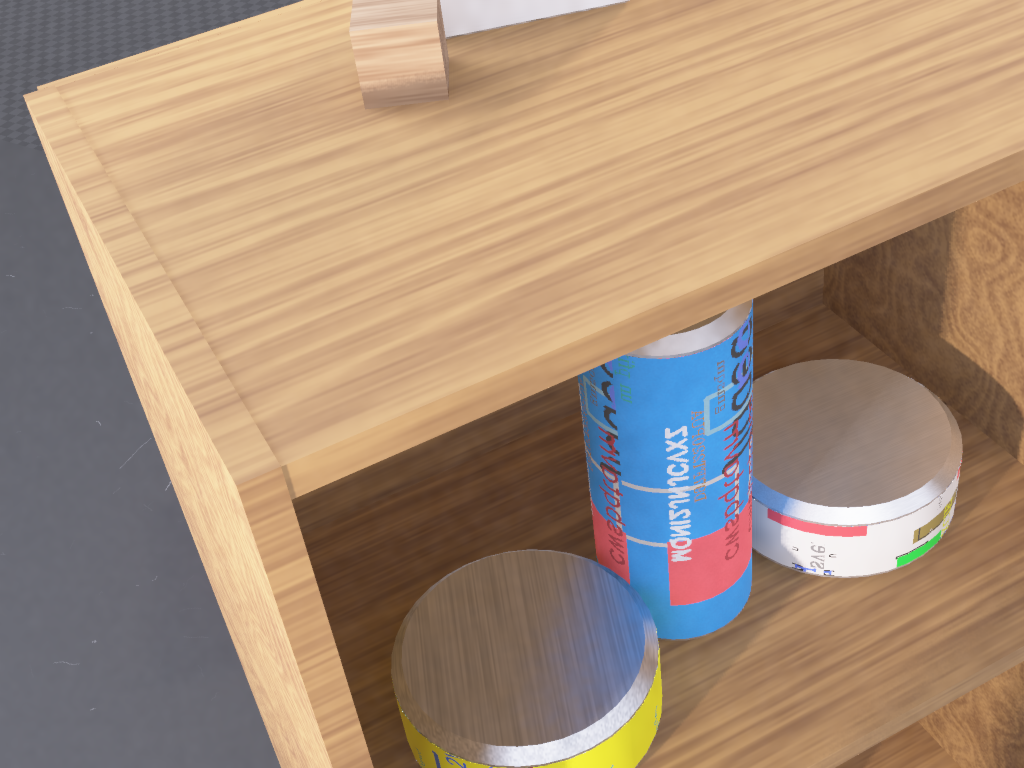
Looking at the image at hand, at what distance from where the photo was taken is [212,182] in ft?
1.117

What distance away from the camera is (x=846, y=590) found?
1.574 ft

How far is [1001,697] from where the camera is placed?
1.946 feet

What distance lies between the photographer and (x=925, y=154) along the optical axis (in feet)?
1.034

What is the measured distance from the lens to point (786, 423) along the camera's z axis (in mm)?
495

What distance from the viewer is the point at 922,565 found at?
48.4 cm

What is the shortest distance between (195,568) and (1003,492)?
48.4cm

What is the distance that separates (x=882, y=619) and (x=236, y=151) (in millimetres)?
268

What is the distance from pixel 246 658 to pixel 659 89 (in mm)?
261

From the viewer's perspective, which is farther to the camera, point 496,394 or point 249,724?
point 249,724

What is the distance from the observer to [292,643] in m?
0.287

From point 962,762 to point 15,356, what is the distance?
2.270ft

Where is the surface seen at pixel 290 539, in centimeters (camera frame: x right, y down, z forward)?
(-4.3, 3.1, 27.1)

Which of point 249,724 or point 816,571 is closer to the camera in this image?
point 816,571

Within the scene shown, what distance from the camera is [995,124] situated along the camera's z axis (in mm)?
321

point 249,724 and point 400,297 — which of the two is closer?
point 400,297

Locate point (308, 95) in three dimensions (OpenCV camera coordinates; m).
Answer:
(-0.054, -0.077, 0.369)

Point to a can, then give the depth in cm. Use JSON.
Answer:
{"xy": [850, 468], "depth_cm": 47.5}
